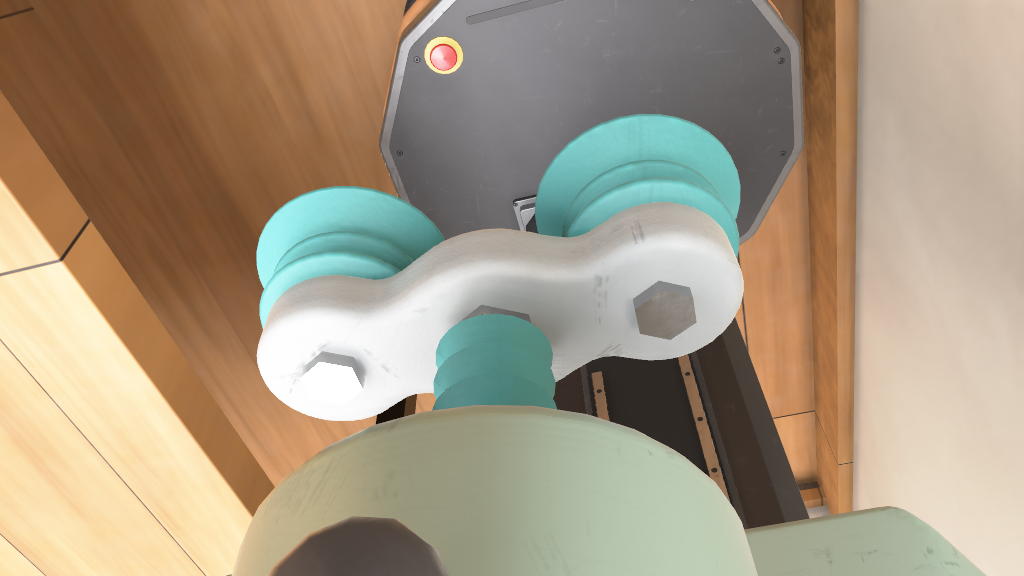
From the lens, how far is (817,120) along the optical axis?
49.91 inches

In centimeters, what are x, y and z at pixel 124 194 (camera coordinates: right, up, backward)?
(-67.0, 16.2, -139.5)

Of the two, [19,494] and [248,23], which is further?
[248,23]

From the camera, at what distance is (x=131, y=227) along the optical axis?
143.7cm

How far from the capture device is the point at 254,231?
1448 mm

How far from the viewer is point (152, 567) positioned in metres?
0.741

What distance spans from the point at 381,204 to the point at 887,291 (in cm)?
122.0

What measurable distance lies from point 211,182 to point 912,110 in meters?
1.079

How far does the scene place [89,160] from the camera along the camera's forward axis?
1.354 m

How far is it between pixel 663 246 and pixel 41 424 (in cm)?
65.2

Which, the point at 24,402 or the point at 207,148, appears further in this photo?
the point at 207,148

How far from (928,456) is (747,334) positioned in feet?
1.620

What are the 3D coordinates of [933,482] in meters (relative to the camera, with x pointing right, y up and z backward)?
(0.615, -0.284, -1.178)

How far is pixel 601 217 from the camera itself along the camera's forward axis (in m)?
0.114

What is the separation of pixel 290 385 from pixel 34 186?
1.608 feet

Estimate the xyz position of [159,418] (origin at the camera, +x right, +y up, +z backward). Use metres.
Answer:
(-0.271, -0.100, -0.620)

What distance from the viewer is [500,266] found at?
107mm

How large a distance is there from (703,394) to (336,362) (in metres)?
0.701

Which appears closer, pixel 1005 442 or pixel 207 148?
pixel 1005 442

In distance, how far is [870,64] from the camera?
3.517ft

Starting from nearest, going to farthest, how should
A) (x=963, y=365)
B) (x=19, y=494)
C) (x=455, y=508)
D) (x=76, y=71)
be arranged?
(x=455, y=508) < (x=19, y=494) < (x=963, y=365) < (x=76, y=71)

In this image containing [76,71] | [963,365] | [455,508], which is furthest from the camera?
[76,71]

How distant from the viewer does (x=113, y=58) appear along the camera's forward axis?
1246 millimetres
